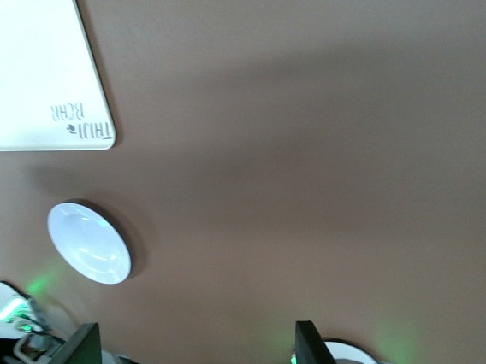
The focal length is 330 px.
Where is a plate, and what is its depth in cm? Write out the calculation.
Pixel: (85, 238)
Endpoints: (53, 207), (125, 279)
Size in the image = √((125 − 53)² + (279 − 207)²) = 102 px
Real size ≈ 22.0 cm
Distance from the camera = focal length × real size ÷ size in the image = 330 × 22.0 ÷ 102 = 71.2 cm
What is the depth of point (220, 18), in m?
0.424
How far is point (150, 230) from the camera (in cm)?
68.0
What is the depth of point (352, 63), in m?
0.392
